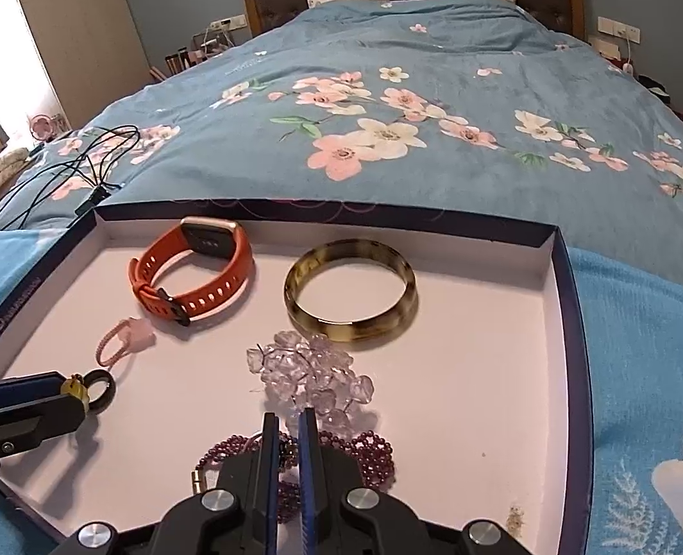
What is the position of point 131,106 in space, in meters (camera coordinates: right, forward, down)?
(-0.604, 0.987, -0.541)

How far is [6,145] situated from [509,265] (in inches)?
104.48

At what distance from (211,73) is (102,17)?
1.79 metres

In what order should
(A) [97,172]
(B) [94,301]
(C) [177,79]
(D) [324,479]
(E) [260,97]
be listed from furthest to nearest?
(C) [177,79]
(A) [97,172]
(E) [260,97]
(B) [94,301]
(D) [324,479]

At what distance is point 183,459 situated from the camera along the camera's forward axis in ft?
0.43

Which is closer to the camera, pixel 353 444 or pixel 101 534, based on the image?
pixel 101 534

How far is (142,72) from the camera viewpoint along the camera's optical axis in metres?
2.28

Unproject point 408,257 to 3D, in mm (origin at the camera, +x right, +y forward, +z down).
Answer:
(34, 196, -10)

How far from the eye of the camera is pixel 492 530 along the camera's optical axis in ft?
0.21

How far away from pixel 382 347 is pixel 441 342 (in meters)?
0.03

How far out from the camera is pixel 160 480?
125mm

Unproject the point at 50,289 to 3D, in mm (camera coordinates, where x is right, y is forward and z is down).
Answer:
(-193, 212, 2)

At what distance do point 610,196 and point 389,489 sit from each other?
0.44m

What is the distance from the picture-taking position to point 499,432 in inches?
5.09

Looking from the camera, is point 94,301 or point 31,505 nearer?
point 31,505

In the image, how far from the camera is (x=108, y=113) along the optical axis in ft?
3.20

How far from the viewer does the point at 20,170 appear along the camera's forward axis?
62.26 inches

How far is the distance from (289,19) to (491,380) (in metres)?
2.24

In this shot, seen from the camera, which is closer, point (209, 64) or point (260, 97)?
point (260, 97)

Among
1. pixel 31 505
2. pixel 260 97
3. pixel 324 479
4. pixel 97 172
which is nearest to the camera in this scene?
pixel 324 479

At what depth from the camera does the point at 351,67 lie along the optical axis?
2.356 feet

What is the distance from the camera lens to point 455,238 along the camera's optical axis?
18.6cm

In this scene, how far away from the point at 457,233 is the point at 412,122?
14.34 inches
